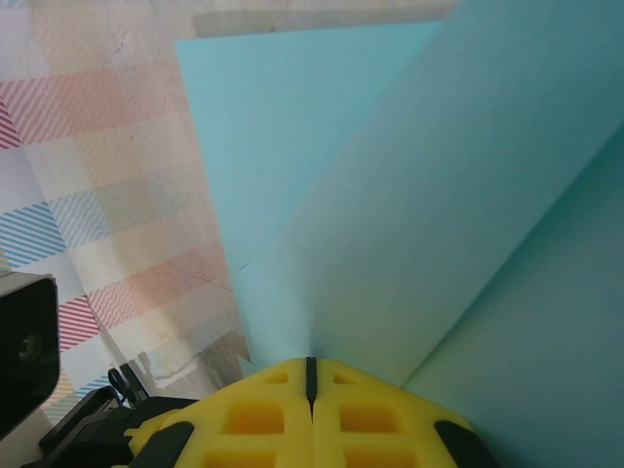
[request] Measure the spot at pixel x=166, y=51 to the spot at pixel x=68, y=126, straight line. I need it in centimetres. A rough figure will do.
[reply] Approximately 17 cm
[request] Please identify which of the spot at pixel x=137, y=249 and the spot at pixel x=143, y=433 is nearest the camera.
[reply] The spot at pixel x=143, y=433
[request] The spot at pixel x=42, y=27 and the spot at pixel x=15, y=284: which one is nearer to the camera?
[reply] The spot at pixel x=15, y=284
